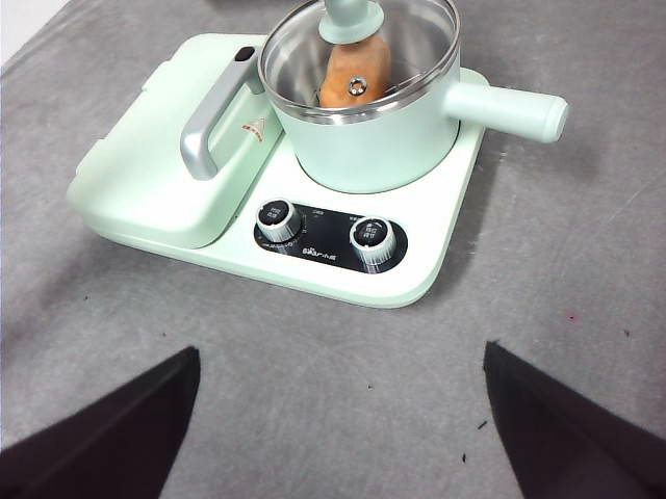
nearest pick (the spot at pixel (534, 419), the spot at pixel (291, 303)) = spot at pixel (534, 419)
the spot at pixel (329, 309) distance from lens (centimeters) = 41
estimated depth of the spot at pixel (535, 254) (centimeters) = 39
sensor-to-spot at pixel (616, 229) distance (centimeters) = 39
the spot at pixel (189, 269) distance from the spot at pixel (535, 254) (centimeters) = 32
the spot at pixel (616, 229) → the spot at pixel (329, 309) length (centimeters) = 25
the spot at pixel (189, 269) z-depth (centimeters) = 47
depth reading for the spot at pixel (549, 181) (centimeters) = 43
